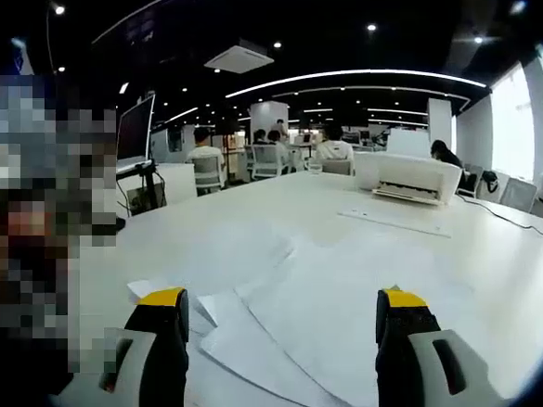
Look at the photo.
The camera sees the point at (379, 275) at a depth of 222 millimetres.
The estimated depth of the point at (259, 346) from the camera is 140 millimetres.
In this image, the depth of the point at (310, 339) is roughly 144 millimetres.
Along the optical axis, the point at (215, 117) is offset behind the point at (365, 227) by 4608 millimetres.
